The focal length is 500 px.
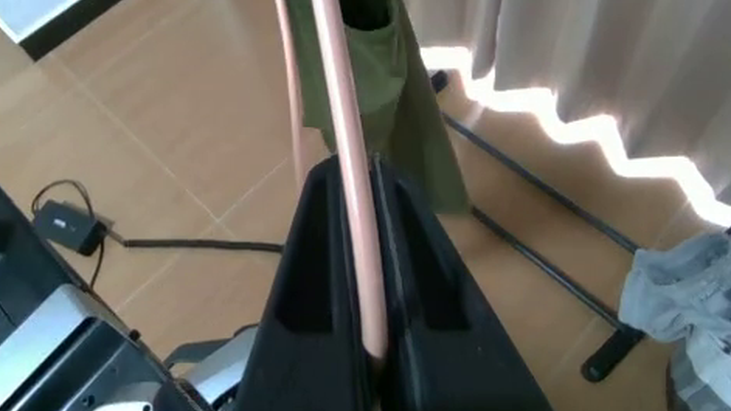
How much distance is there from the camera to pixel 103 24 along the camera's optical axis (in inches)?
66.56

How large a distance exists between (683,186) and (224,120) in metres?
1.13

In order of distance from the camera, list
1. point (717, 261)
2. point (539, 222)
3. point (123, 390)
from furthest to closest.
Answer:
point (539, 222)
point (717, 261)
point (123, 390)

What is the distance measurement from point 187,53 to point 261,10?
272 mm

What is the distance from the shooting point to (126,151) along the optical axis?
1.43m

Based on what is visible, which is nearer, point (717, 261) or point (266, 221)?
point (717, 261)

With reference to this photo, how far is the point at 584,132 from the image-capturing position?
121.4cm

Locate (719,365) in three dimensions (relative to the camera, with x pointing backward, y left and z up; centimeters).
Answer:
(-62.3, -41.3, -18.7)

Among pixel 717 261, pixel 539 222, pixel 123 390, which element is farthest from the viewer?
pixel 539 222

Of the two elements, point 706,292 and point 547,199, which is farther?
point 547,199

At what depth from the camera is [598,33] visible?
98.5cm

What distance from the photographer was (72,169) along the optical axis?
1433 millimetres

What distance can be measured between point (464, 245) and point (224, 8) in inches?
43.06

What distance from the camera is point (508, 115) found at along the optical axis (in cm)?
126.7

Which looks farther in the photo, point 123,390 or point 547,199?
point 547,199

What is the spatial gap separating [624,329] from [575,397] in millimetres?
161

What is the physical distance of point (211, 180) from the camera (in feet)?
4.36

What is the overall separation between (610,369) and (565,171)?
0.44m

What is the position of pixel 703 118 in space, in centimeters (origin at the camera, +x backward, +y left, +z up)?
(-102.4, -65.5, 16.9)

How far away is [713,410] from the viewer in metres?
0.71

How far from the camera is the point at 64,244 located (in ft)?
4.14

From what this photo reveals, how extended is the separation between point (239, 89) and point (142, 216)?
45.5cm

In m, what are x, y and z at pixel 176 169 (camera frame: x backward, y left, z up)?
(-1.365, 0.524, 0.099)
